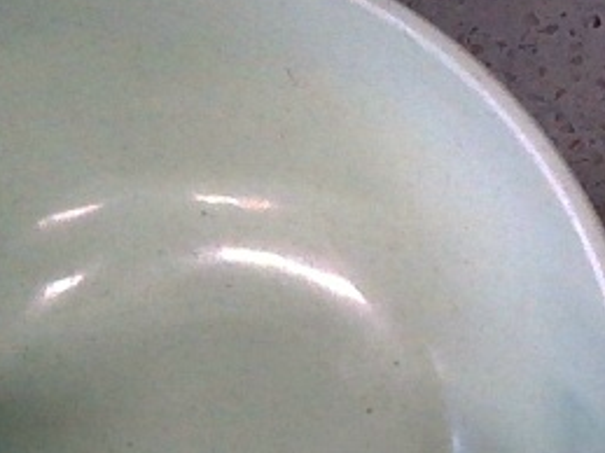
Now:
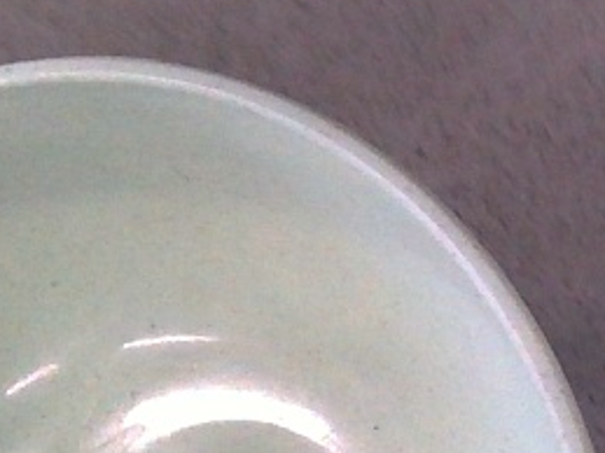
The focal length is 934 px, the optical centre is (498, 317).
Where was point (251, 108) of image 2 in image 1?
moved
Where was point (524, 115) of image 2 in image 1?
out of view
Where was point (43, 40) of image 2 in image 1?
out of view
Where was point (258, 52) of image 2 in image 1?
out of view
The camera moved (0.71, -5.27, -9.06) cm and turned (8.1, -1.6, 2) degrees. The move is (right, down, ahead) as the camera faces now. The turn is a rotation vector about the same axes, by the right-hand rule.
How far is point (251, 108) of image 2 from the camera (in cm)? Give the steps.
Match in image 1: it moved, so can't triangulate
Estimated depth: about 9.9 cm
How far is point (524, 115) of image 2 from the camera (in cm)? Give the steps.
Match in image 1: out of view, so can't triangulate
Estimated depth: about 29.4 cm
